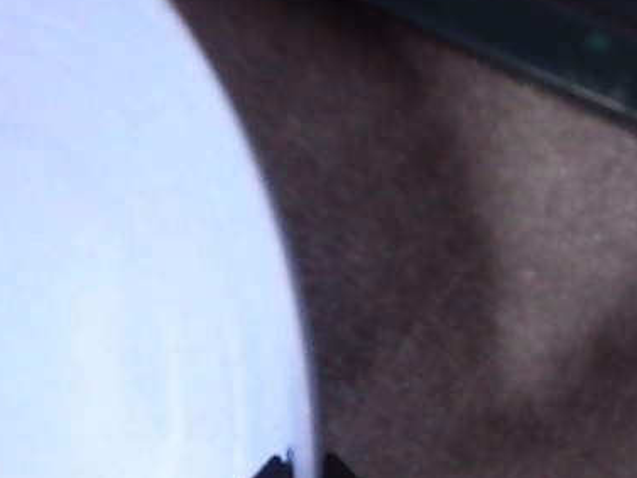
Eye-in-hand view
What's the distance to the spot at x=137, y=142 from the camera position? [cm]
About 14.1 centimetres
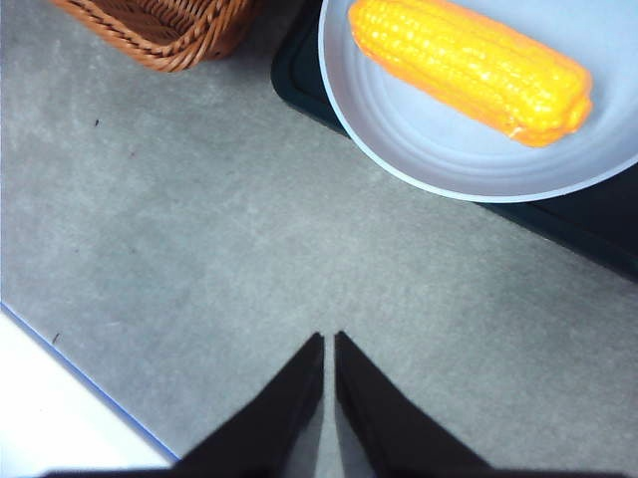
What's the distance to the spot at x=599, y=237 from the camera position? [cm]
About 23.5 centimetres
